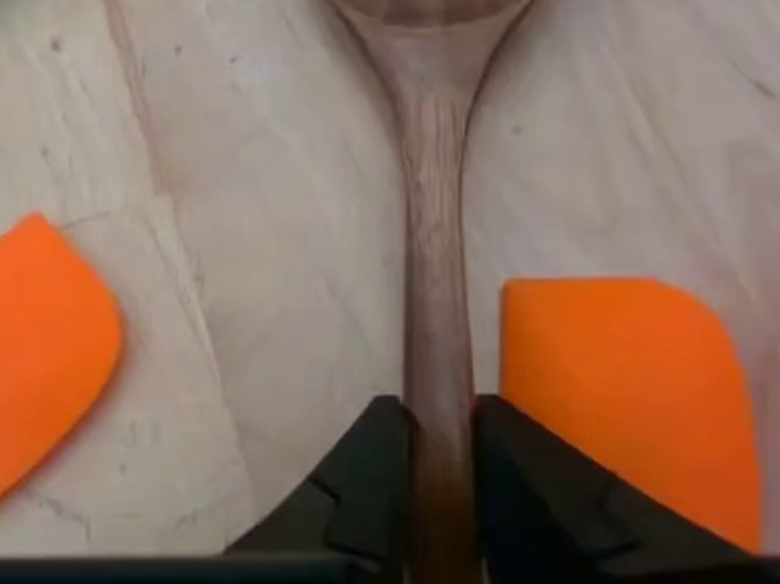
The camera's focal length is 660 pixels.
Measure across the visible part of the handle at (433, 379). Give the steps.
True span ≈ 1.1 cm
Endpoints: (404, 380), (471, 379)
Span in pixels = sqrt((471 - 404)^2 + (380 - 379)^2) = 67 px
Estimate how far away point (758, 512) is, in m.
0.108
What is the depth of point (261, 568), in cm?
3.5
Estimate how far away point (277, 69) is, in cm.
14.0
